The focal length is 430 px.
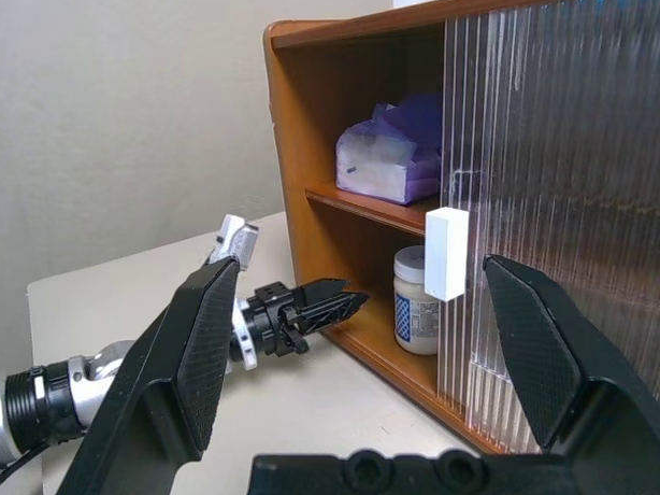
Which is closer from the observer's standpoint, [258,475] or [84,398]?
[258,475]

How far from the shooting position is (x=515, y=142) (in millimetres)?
221

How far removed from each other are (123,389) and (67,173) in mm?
1050

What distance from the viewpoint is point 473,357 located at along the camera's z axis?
0.29 metres

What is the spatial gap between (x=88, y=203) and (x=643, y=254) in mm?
1062

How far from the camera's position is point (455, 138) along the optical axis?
249mm

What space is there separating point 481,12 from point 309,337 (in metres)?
0.36

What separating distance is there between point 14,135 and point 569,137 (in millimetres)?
1036

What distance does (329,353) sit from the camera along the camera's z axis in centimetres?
45.3

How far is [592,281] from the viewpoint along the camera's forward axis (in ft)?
0.70

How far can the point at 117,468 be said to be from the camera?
0.06 meters

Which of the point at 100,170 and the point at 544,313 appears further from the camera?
the point at 100,170

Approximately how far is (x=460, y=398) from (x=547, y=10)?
25.9 centimetres

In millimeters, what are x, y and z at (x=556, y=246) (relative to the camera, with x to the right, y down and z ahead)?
(119, 0, 222)

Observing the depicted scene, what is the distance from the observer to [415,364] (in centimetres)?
38.8

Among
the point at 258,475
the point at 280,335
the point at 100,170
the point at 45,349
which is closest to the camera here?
the point at 258,475

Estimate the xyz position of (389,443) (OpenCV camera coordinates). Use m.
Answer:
(0.048, 0.158, 0.340)

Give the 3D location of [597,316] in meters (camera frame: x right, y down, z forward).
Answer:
(0.138, 0.036, 0.218)

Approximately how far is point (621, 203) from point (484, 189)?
0.07 m

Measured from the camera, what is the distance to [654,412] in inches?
2.41

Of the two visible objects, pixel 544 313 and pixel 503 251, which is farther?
pixel 503 251

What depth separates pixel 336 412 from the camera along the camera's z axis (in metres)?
0.38

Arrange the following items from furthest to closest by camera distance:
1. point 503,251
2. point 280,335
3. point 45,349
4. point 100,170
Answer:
point 100,170 → point 45,349 → point 280,335 → point 503,251
